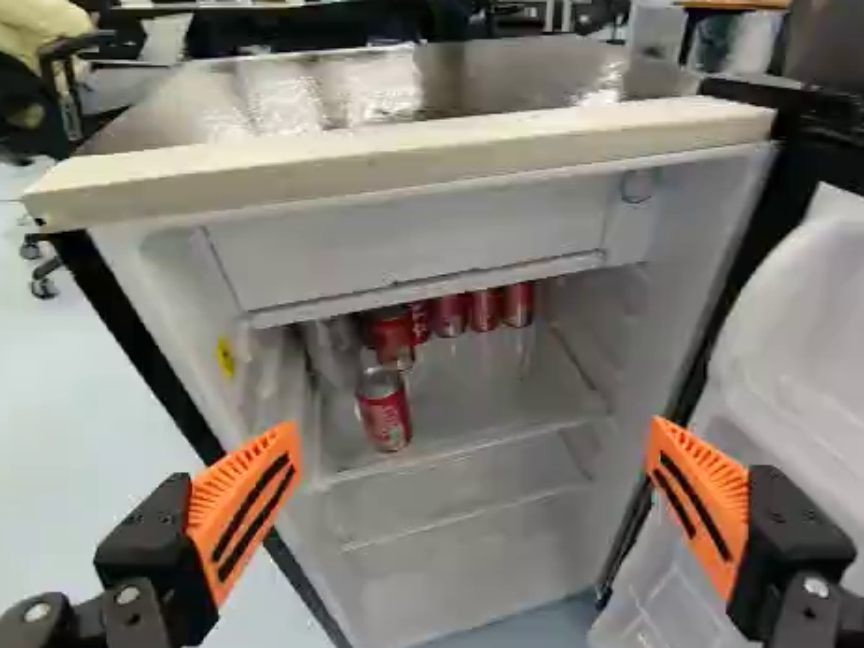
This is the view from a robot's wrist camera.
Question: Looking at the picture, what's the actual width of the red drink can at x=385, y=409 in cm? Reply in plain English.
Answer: Something like 5.3 cm.

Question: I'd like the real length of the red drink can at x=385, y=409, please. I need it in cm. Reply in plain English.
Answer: Best guess, 10.7 cm.

